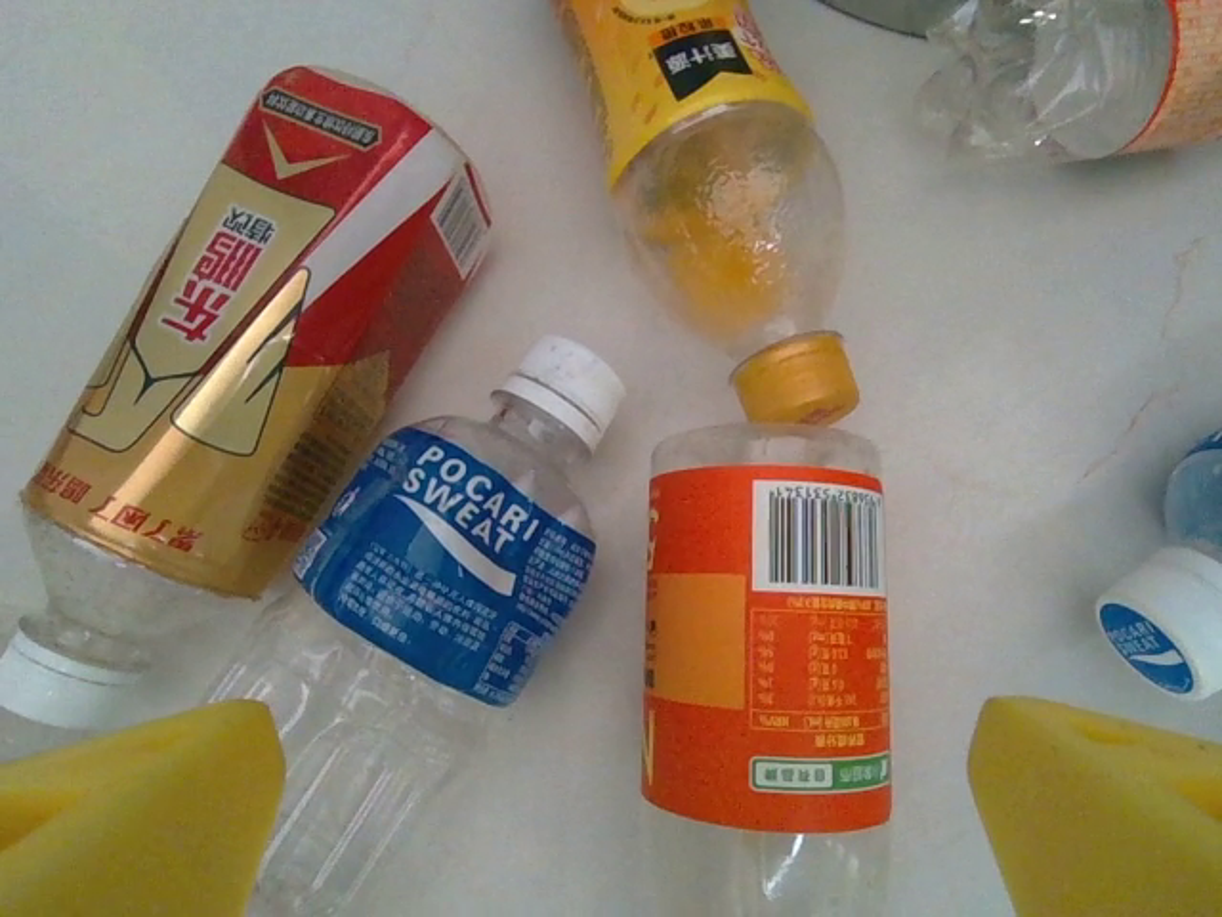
Q1. If this image were mirrored top-to-bottom, would the amber yellow-labelled bottle at (722,180) then be to the left or right of the blue-labelled bottle at (447,564)?
a) left
b) right
A1. b

Q2. If a horizontal line sweeps down the photo from its top edge, which would it touch first, the amber yellow-labelled bottle at (722,180) or the yellow cap at (799,381)?
a) the amber yellow-labelled bottle
b) the yellow cap
A2. a

Q3. Panning a tight window horizontally from the blue-labelled bottle at (447,564) toward the amber yellow-labelled bottle at (722,180): is that a pan to the right or left?
a) right
b) left
A3. a

